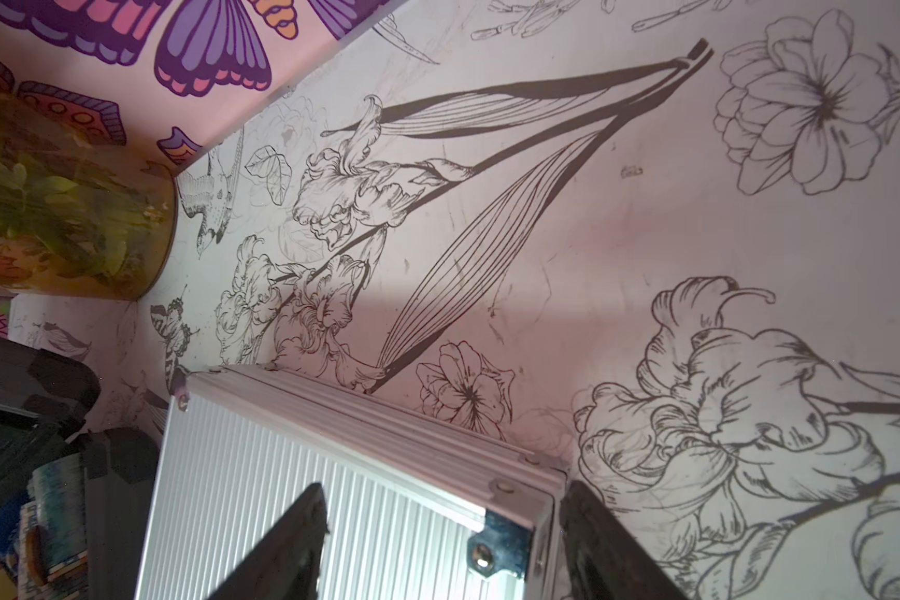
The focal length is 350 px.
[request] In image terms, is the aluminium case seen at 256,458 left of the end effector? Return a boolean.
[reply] true
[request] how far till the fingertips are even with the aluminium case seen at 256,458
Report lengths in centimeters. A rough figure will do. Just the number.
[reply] 5
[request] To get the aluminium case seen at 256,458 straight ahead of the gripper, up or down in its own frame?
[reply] down
